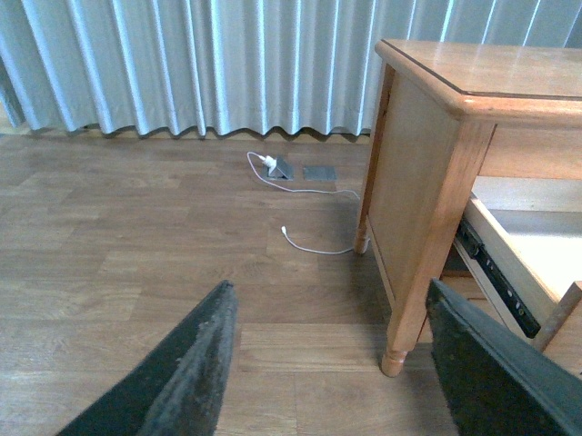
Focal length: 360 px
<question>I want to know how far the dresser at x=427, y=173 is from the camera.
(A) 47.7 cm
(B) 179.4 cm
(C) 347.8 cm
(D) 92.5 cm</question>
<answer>(A) 47.7 cm</answer>
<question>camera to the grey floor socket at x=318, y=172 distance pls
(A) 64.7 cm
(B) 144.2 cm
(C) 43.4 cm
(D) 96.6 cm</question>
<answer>(B) 144.2 cm</answer>
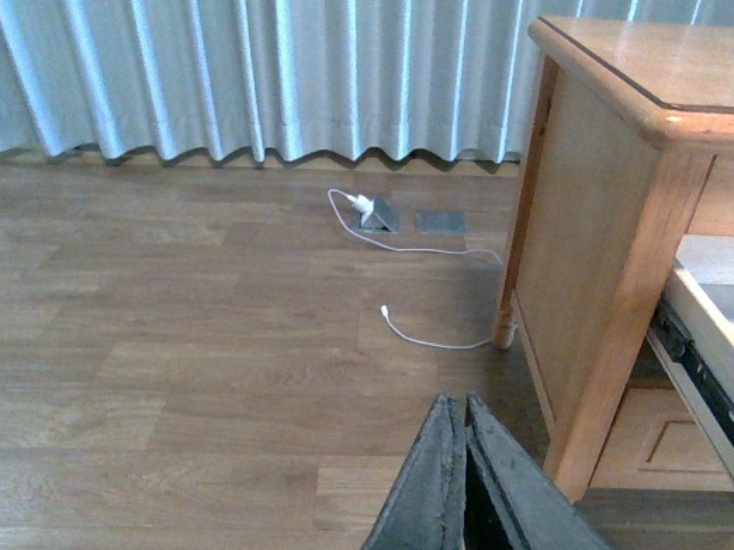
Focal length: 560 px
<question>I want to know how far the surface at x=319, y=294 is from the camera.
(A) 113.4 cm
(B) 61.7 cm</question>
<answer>(A) 113.4 cm</answer>
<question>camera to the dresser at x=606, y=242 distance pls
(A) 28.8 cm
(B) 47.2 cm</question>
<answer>(B) 47.2 cm</answer>
